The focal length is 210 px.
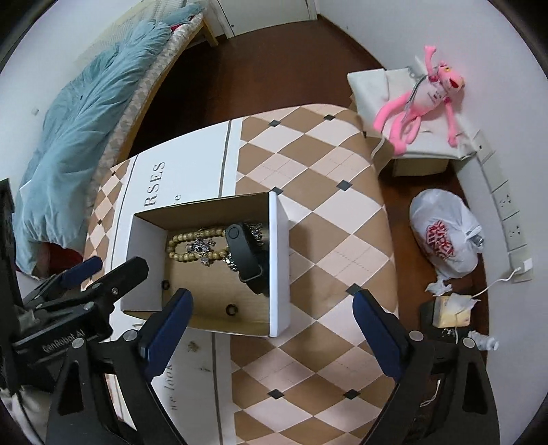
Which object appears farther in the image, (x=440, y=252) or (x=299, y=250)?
(x=440, y=252)

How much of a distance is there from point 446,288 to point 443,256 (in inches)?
6.89

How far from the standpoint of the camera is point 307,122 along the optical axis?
0.280 metres

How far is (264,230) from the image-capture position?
24.4 centimetres

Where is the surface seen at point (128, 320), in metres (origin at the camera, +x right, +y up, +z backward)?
(-0.229, -0.140, -0.260)

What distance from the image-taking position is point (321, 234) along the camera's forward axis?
0.753ft

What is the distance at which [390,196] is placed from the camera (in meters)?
0.650

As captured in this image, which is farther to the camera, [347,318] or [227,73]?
[227,73]

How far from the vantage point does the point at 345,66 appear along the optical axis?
924 mm

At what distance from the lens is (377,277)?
20.1 cm

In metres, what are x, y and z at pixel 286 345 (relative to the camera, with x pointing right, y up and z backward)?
(0.015, -0.121, -0.204)

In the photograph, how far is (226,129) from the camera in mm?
315

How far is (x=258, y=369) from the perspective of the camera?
7.94 inches

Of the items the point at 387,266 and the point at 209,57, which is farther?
the point at 209,57

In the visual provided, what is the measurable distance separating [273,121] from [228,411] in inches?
16.31

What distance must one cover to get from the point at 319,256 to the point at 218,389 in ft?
0.678

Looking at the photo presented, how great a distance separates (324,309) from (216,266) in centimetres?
13.4

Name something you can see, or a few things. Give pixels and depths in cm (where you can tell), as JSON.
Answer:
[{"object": "table", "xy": [325, 192], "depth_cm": 24.3}, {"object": "open cardboard box", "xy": [279, 259], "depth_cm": 17.1}, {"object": "black band", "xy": [243, 253]}]
